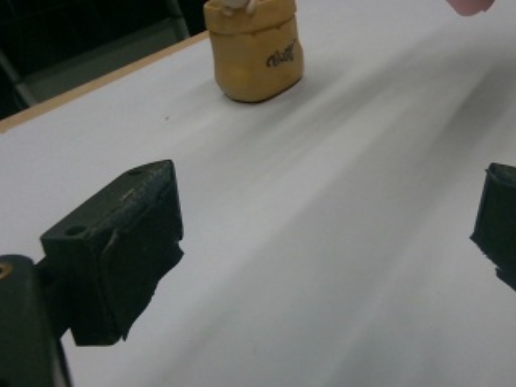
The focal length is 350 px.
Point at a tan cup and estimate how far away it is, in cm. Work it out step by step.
Location: (253, 39)
Edges: (213, 54), (299, 40)
Size in pixels = sqrt((299 - 213)**2 + (54 - 40)**2) = 87 px
Real size ~ 7.6 cm
Distance from the camera = focal length * real size / size in pixels = 350 * 7.6 / 87 = 30.6 cm
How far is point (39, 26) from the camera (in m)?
1.367
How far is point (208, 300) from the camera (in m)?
0.167
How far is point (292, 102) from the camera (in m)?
0.307
